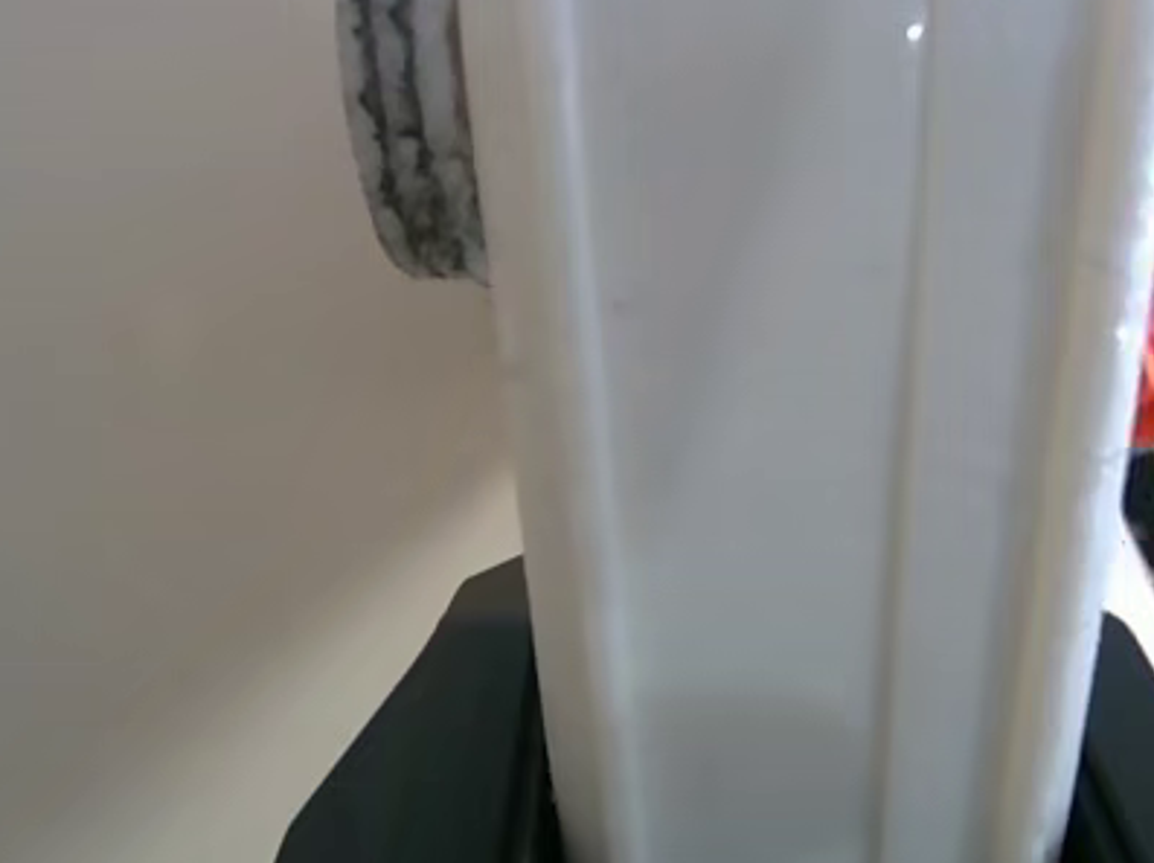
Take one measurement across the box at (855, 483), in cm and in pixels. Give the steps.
Actual size ≈ 3.0 cm
Edges: (518, 483), (1120, 483)
Apparent size = 1120 - 518 = 602 px
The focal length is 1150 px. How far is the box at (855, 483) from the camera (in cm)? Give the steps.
Distance = focal length · actual size / apparent size = 1150 · 3.0 / 602 = 5.7 cm
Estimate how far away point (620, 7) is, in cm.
5.5
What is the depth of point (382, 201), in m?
0.063
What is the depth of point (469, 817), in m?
0.061
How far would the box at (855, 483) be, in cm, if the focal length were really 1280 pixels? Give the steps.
Distance = focal length · actual size / apparent size = 1280 · 3.0 / 602 = 6.4 cm
